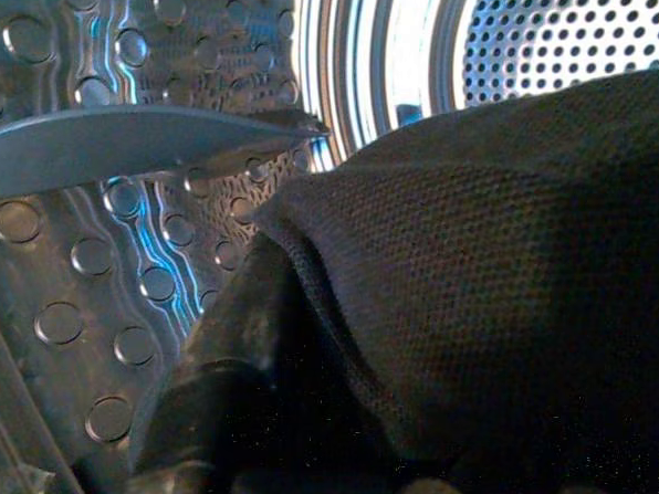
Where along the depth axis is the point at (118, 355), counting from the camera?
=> approx. 0.253 m
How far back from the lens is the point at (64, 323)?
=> approx. 0.234 m
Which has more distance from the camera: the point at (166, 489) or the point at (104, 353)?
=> the point at (104, 353)
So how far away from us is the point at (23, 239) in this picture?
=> approx. 0.225 m
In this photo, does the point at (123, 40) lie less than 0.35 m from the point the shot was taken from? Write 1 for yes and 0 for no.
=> 1
